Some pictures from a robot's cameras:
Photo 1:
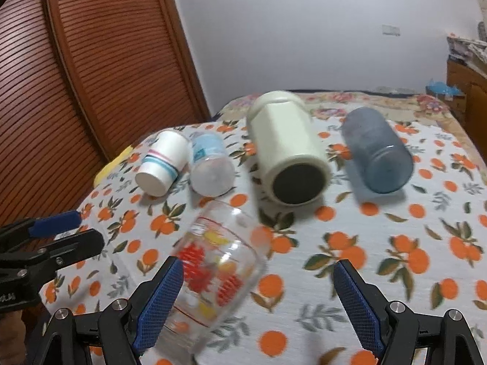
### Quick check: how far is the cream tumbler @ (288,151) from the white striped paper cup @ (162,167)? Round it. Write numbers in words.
Eighteen centimetres

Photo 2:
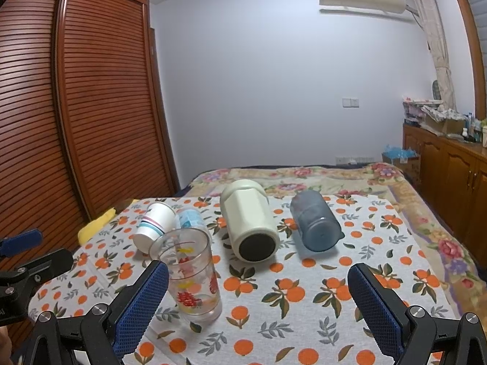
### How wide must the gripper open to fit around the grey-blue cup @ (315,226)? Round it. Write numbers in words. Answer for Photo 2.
Six centimetres

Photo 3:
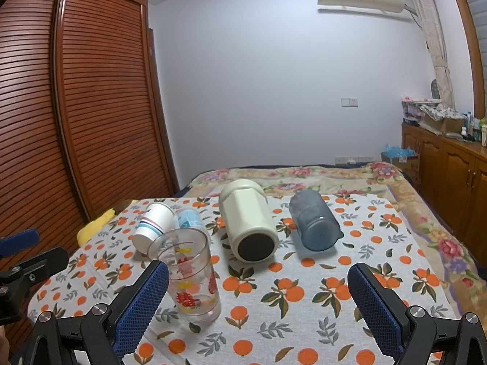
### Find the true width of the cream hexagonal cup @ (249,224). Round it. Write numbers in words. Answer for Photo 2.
Seven centimetres

